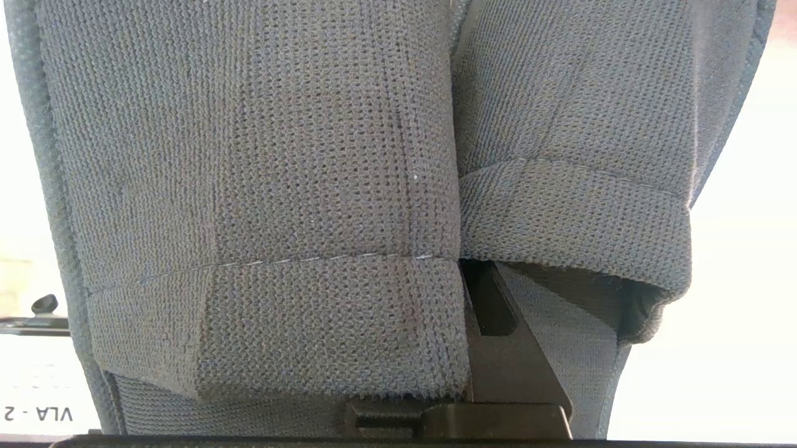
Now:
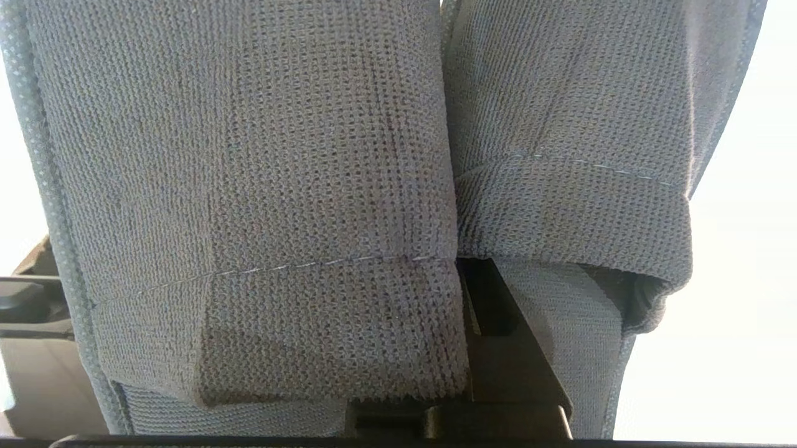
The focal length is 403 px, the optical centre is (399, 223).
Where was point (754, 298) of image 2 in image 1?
[709, 374]
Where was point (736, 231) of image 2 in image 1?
[672, 311]
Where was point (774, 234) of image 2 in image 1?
[704, 313]
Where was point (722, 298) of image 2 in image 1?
[682, 375]
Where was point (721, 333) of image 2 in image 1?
[693, 413]
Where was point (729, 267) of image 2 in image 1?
[678, 344]
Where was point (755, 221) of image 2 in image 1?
[685, 302]
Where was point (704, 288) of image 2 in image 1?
[663, 365]
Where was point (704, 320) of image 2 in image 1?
[673, 398]
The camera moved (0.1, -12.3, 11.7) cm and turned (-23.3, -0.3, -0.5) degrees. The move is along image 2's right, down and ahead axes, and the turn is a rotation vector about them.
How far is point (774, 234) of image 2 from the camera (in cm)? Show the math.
In image 1: (704, 313)
Lens distortion: too large to triangulate
Estimated depth ≈ 49.9 cm
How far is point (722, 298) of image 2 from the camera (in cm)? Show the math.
In image 1: (682, 375)
Lens distortion: small
With the camera's turn undone = (682, 375) rotated by (23.3, 0.3, 0.5) degrees = (666, 207)
Shift in y = 207 - 298 = -91 px
Pixels from centre = 207 - 223 = -16 px
Depth = (focal length · move down - pixels from centre · move ahead) / shift = (403 · (-12.3) - (-16) · 11.7) / (-91) = (-4956.9 - (-187.2)) / (-91) = -4769.7 / (-91) = 52.4 cm
